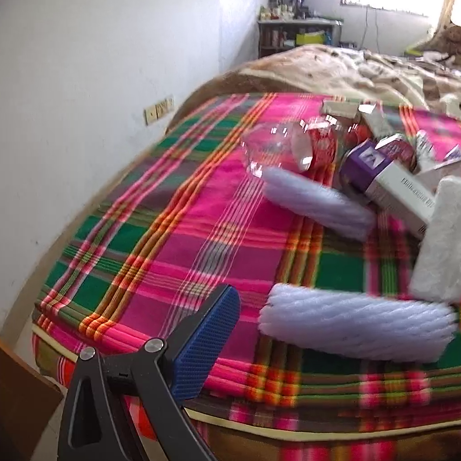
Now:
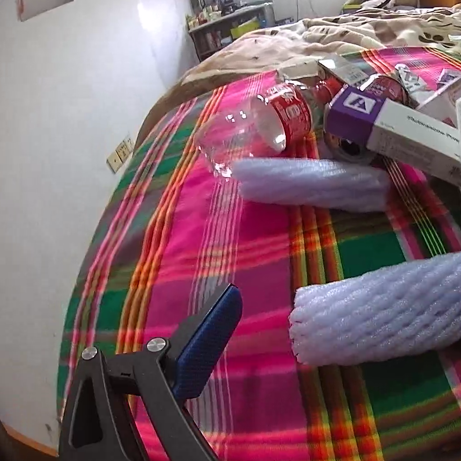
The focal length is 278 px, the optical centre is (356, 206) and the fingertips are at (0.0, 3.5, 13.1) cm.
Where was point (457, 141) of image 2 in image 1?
[431, 209]
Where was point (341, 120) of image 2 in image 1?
[352, 167]
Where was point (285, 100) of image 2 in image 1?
[320, 134]
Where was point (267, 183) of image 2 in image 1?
[285, 191]
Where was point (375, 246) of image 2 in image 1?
[346, 264]
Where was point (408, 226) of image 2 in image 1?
[376, 259]
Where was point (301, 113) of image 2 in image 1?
[329, 148]
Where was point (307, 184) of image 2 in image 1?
[315, 203]
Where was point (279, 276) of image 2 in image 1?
[270, 262]
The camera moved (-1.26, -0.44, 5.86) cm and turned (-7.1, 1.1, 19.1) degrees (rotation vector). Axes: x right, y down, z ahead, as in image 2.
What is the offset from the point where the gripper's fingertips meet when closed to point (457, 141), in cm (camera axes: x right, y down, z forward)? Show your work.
Same point in image 1: (431, 209)
Lens distortion: too large to triangulate
Depth: about 17.3 cm
Right of the camera: about 6.7 cm
Down from the camera: about -4.3 cm
Offset = (right, down, depth) - fingertips = (6.7, -4.3, 17.3) - (0.0, 3.5, 13.1) = (6.7, -7.8, 4.2) cm
If I closed now, would that point be between the fingertips? no
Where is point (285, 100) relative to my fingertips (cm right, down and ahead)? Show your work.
Same point in image 1: (320, 134)
Lens distortion: too large to triangulate
Depth: about 22.8 cm
Right of the camera: about -6.3 cm
Down from the camera: about -9.3 cm
Offset = (right, down, depth) - fingertips = (-6.3, -9.3, 22.8) - (0.0, 3.5, 13.1) = (-6.3, -12.8, 9.7) cm
If I closed now, would that point be between the fingertips? no
